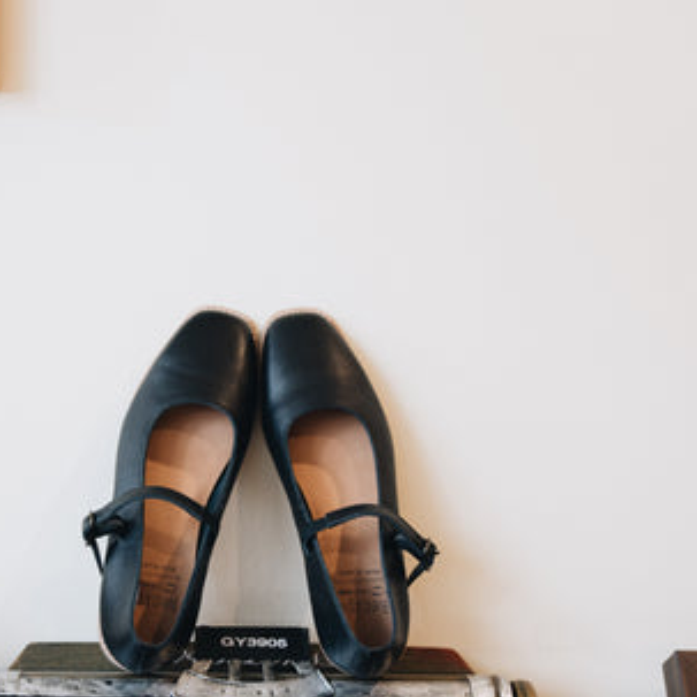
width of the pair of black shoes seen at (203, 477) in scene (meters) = 0.203
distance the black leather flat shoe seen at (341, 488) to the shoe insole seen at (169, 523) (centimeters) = 11.6
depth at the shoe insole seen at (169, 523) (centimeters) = 105.6
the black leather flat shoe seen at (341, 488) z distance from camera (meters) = 1.057
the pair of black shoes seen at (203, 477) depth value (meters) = 1.059
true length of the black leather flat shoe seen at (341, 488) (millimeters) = 240
